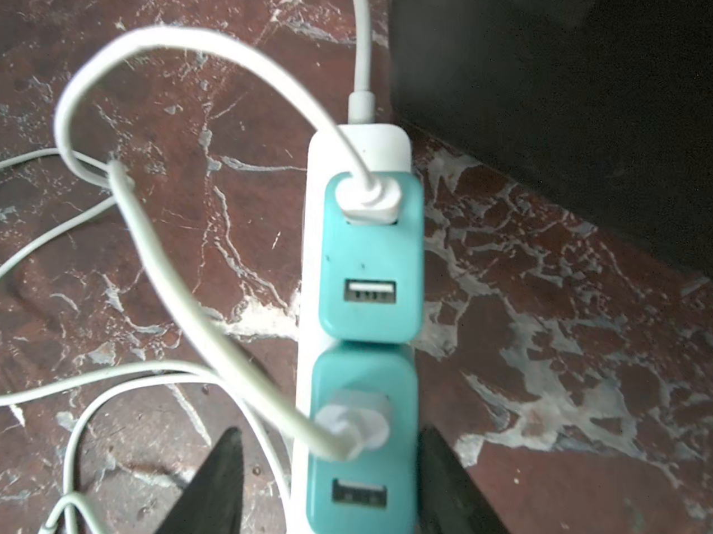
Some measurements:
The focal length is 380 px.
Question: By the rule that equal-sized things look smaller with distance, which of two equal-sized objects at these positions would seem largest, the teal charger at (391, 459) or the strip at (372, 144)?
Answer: The teal charger

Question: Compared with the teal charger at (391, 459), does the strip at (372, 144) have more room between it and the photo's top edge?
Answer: No

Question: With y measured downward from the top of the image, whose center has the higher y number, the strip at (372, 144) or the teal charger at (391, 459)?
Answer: The teal charger

